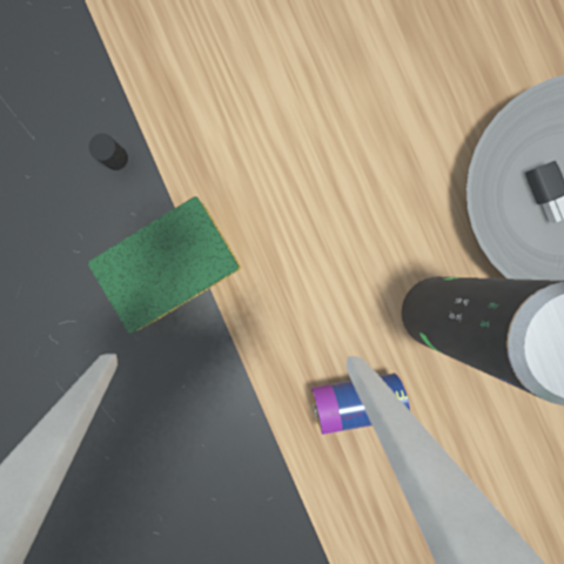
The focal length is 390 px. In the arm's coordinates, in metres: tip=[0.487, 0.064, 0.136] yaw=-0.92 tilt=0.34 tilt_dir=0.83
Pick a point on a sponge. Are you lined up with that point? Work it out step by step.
Sponge: pixel (165, 264)
Spot straight below the gripper: (248, 304)
Gap right in the image ~ -0.055 m
Gap up in the image ~ 0.029 m
Image right, in the arm's axes = (cos(yaw), sin(yaw)) = (cos(-0.92), sin(-0.92)) = (0.606, -0.796)
Image up, in the arm's axes = (-sin(yaw), cos(yaw)) = (0.796, 0.606)
Move = gap right * image right + gap up * image up = -0.055 * (0.606, -0.796) + 0.029 * (0.796, 0.606) = (-0.010, 0.061) m
Goal = tip + move = (0.487, 0.064) + (-0.010, 0.061) = (0.477, 0.125) m
Distance to move = sqrt((-0.010)**2 + 0.061**2) = 0.062 m
Lined up (within 0.02 m)? 0.062 >= 0.02, so no
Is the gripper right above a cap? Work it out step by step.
Cap: pixel (108, 152)
Spot straight below the gripper: (248, 304)
Gap right in the image ~ -0.098 m
Gap up in the image ~ 0.109 m
Image right, in the arm's axes = (cos(yaw), sin(yaw)) = (cos(-0.92), sin(-0.92)) = (0.606, -0.796)
Image up, in the arm's axes = (-sin(yaw), cos(yaw)) = (0.796, 0.606)
Move = gap right * image right + gap up * image up = -0.098 * (0.606, -0.796) + 0.109 * (0.796, 0.606) = (0.027, 0.144) m
Goal = tip + move = (0.487, 0.064) + (0.027, 0.144) = (0.514, 0.208) m
Distance to move = sqrt(0.027**2 + 0.144**2) = 0.147 m
Lined up (within 0.02 m)? 0.147 >= 0.02, so no
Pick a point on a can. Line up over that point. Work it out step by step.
Can: pixel (530, 333)
Spot straight below the gripper: (248, 304)
Gap right in the image ~ 0.120 m
Gap up in the image ~ 0.001 m
Image right, in the arm's axes = (cos(yaw), sin(yaw)) = (cos(-0.92), sin(-0.92)) = (0.606, -0.796)
Image up, in the arm's axes = (-sin(yaw), cos(yaw)) = (0.796, 0.606)
Move = gap right * image right + gap up * image up = 0.120 * (0.606, -0.796) + 0.001 * (0.796, 0.606) = (0.074, -0.095) m
Goal = tip + move = (0.487, 0.064) + (0.074, -0.095) = (0.561, -0.031) m
Distance to move = sqrt(0.074**2 + (-0.095)**2) = 0.120 m
Lined up to begin with (within 0.02 m)? 0.120 >= 0.02, so no
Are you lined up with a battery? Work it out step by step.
Battery: pixel (347, 405)
Spot straight below the gripper: (248, 304)
Gap right in the image ~ 0.069 m
Gap up in the image ~ -0.066 m
Image right, in the arm's axes = (cos(yaw), sin(yaw)) = (cos(-0.92), sin(-0.92)) = (0.606, -0.796)
Image up, in the arm's axes = (-sin(yaw), cos(yaw)) = (0.796, 0.606)
Move = gap right * image right + gap up * image up = 0.069 * (0.606, -0.796) + (-0.066) * (0.796, 0.606) = (-0.011, -0.095) m
Goal = tip + move = (0.487, 0.064) + (-0.011, -0.095) = (0.476, -0.031) m
Distance to move = sqrt((-0.011)**2 + (-0.095)**2) = 0.096 m
Lined up (within 0.02 m)? 0.096 >= 0.02, so no
